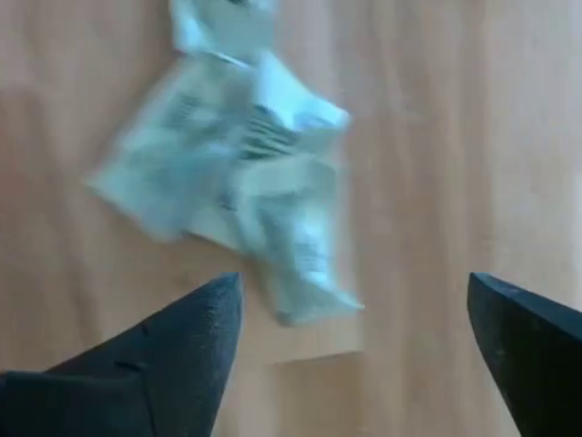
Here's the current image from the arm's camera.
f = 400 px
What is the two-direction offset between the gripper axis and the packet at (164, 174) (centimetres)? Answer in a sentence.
In the gripper's own frame, pointing the fingers straight at the packet at (164, 174) calls for a shift of 6.1 centimetres to the left and 2.6 centimetres up.
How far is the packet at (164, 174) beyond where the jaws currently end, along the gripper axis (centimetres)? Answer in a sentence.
Projected onto the approach axis, the distance from the fingertips to the packet at (164, 174) comes to 2.5 centimetres.
